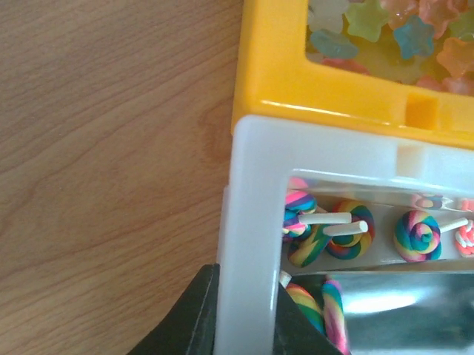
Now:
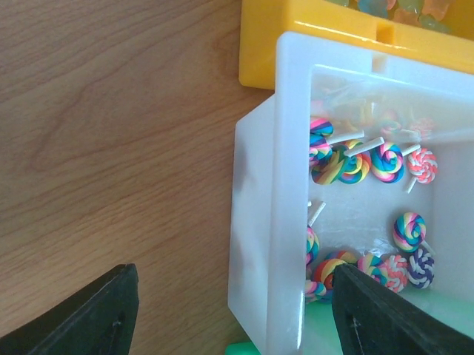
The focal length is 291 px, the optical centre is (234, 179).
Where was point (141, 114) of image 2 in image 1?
[106, 211]
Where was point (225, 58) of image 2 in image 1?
[214, 135]
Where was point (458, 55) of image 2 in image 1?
out of view
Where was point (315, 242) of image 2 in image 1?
out of view
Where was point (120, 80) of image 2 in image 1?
[81, 171]
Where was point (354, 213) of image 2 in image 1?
hidden
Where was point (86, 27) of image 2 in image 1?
[42, 110]
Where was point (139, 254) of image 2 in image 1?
out of view
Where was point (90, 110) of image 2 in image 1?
[43, 210]
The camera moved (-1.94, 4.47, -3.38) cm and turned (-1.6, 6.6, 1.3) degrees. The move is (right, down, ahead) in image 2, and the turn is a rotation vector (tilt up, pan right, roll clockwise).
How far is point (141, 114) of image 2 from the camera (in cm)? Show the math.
Same point in image 1: (106, 211)
Lens distortion: small
Without the rotation = (106, 211) rotated by (1.6, -6.6, -1.3) degrees = (65, 208)
Parallax in y = 208 - 114 = 94 px
Pixels from centre = 208 - 179 = 29 px
Depth = (focal length * move down - pixels from centre * move ahead) / parallax = (291 * 4.47 - 29 * (-3.38)) / 94 = (1300.77 - (-98.02)) / 94 = 1398.79 / 94 = 14.9 cm
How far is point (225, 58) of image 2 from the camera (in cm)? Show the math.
Same point in image 1: (214, 135)
Lens distortion: small
Without the rotation = (214, 135) rotated by (1.6, -6.6, -1.3) degrees = (179, 127)
Parallax in y = 127 - 58 = 69 px
Pixels from centre = 127 - 179 = -52 px
Depth = (focal length * move down - pixels from centre * move ahead) / parallax = (291 * 4.47 - (-52) * (-3.38)) / 69 = (1300.77 - 175.76) / 69 = 1125.01 / 69 = 16.3 cm
